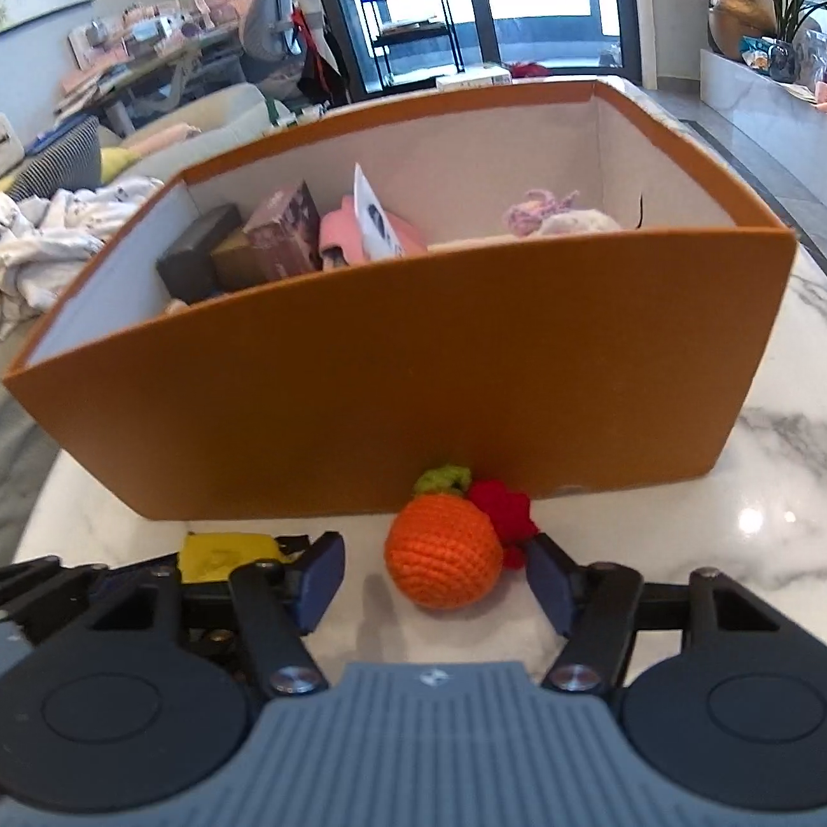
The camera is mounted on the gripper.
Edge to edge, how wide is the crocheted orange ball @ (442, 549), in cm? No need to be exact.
Just about 4 centimeters.
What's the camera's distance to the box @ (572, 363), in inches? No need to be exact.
Roughly 5 inches from the viewpoint.
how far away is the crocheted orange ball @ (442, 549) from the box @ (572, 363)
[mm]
71 millimeters
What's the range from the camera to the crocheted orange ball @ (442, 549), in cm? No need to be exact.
Approximately 15 centimeters.
